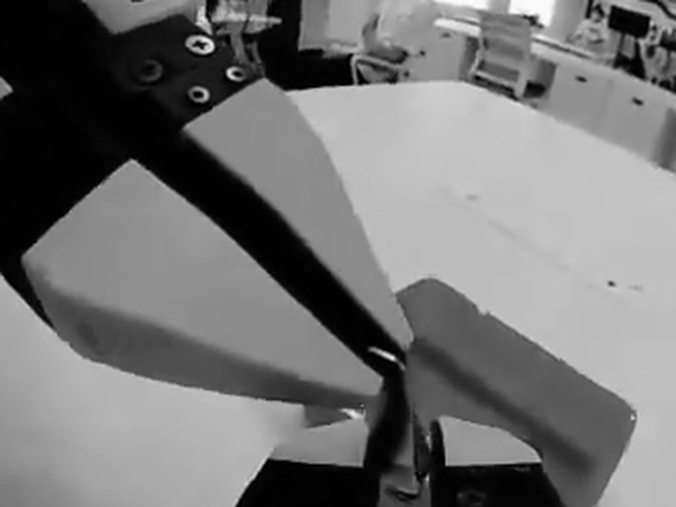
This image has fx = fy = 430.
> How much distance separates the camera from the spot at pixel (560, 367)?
23.0 cm
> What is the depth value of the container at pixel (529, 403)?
25.1 cm
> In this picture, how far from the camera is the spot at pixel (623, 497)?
20.1 cm
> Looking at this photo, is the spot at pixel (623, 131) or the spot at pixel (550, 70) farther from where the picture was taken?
the spot at pixel (550, 70)
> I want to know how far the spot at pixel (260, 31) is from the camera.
205.0 cm
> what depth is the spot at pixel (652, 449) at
22.8 cm
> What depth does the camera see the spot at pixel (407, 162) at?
58.0 cm
